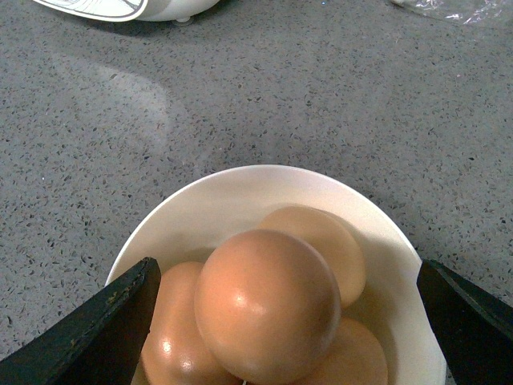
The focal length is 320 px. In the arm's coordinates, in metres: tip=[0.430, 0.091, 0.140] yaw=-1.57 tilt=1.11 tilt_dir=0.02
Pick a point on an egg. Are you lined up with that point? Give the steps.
Egg: pixel (268, 300)
Spot straight below the gripper: (282, 267)
Offset right in the image ≈ -0.004 m
Offset up in the image ≈ -0.014 m
Image right, in the arm's axes = (cos(yaw), sin(yaw)) = (cos(-1.57), sin(-1.57)) = (0.001, -1.000)
Image up, in the arm's axes = (-sin(yaw), cos(yaw)) = (1.000, 0.001)
Move = offset right · image right + offset up · image up = -0.004 · (0.001, -1.000) + (-0.014) · (1.000, 0.001) = (-0.014, 0.004) m
Target = tip + move = (0.430, 0.091) + (-0.014, 0.004) = (0.416, 0.095) m
Length of the move = √((-0.014)² + 0.004²) = 0.015 m
Lined up (within 0.02 m)? 0.015 < 0.02, so yes
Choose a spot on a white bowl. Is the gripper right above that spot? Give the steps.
White bowl: pixel (220, 206)
Spot straight below the gripper: (282, 267)
Offset right in the image ≈ -0.025 m
Offset up in the image ≈ 0.037 m
Image right, in the arm's axes = (cos(yaw), sin(yaw)) = (cos(-1.57), sin(-1.57)) = (0.001, -1.000)
Image up, in the arm's axes = (-sin(yaw), cos(yaw)) = (1.000, 0.001)
Move = offset right · image right + offset up · image up = -0.025 · (0.001, -1.000) + 0.037 · (1.000, 0.001) = (0.037, 0.025) m
Target = tip + move = (0.430, 0.091) + (0.037, 0.025) = (0.467, 0.116) m
Length of the move = √(0.037² + 0.025²) = 0.045 m
Lined up (within 0.02 m)? 0.045 ≥ 0.02, so no
